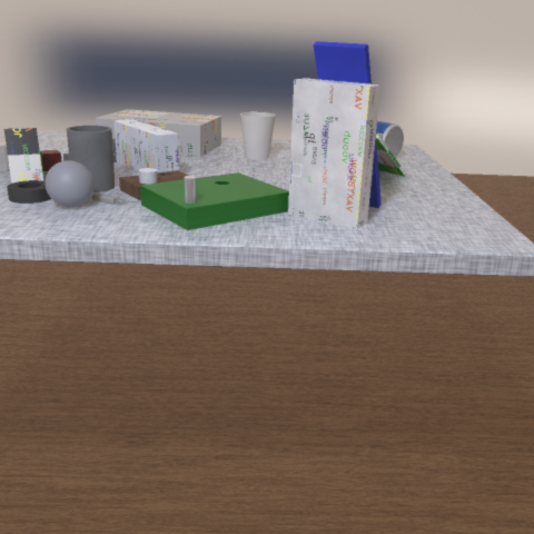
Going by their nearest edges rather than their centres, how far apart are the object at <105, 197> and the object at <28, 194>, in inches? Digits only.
2.4
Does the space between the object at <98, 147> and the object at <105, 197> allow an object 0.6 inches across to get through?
Yep
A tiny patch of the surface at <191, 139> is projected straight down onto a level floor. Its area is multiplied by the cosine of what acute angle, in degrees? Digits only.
90
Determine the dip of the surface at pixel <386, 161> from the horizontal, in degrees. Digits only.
41
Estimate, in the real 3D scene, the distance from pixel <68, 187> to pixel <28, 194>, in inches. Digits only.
3.3
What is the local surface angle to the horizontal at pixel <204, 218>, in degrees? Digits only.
90
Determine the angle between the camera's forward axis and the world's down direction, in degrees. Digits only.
68
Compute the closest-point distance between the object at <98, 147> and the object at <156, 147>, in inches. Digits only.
2.8
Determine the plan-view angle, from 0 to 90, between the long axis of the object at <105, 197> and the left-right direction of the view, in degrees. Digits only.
27
